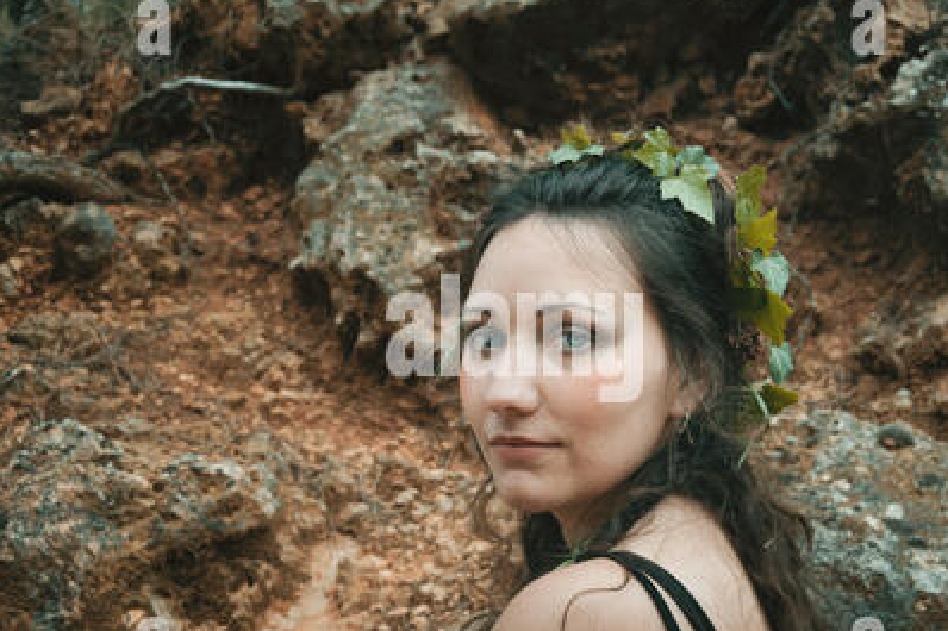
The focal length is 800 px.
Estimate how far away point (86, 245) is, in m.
3.123
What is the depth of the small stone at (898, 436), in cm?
230.7
